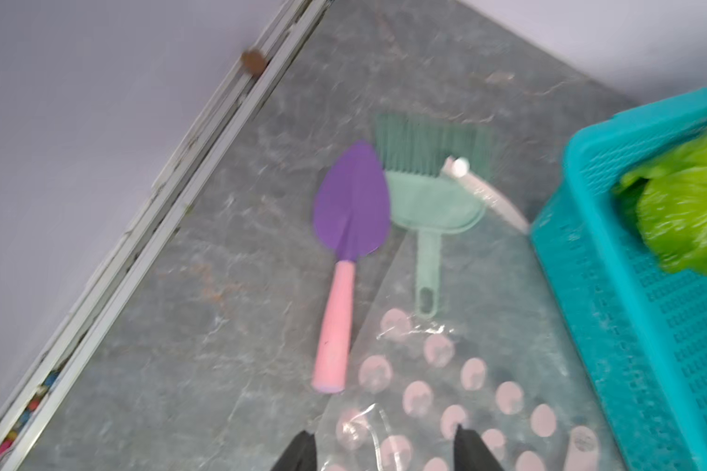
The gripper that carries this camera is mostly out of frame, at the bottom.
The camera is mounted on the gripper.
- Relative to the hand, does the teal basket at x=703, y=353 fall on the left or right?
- Pretty sure it's right.
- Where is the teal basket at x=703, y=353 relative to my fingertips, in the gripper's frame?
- The gripper should go 33.9 cm to the right, 13.0 cm down and 19.4 cm forward.
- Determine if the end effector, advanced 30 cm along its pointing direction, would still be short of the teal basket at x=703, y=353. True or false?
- false
